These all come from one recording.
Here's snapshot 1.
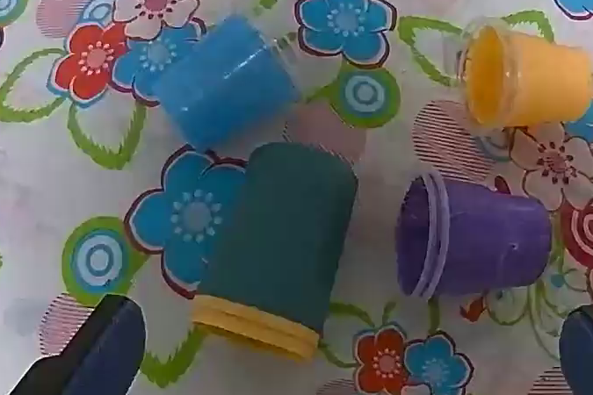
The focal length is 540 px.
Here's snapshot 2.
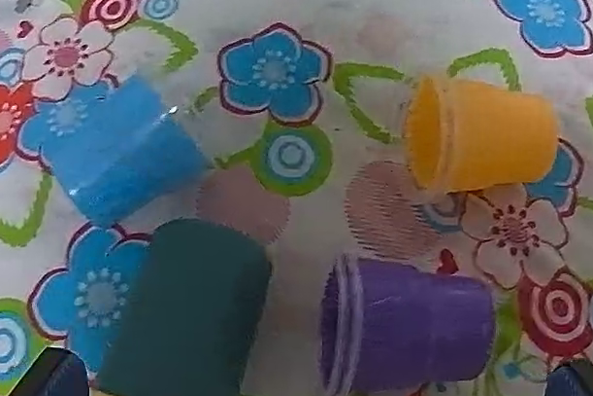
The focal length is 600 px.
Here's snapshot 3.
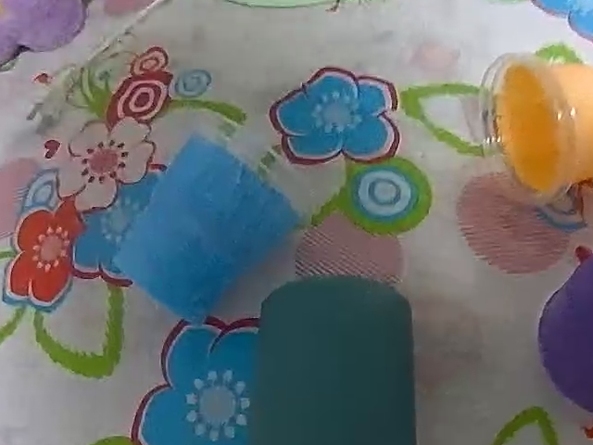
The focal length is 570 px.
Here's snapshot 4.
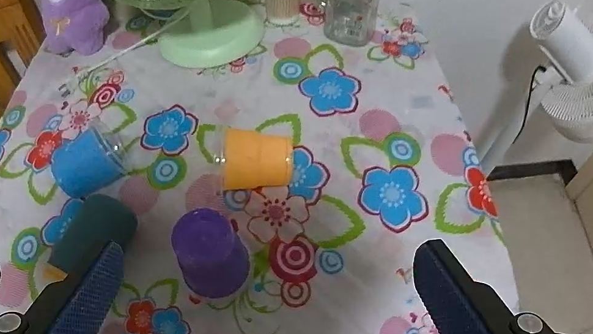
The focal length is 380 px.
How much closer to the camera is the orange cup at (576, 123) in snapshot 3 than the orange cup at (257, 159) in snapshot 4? 0.14 m.
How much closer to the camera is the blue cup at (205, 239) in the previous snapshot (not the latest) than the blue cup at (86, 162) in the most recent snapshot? 0.15 m.
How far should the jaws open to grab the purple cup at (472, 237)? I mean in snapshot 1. 0.06 m.
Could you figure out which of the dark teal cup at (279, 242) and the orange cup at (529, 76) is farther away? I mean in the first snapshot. The orange cup.
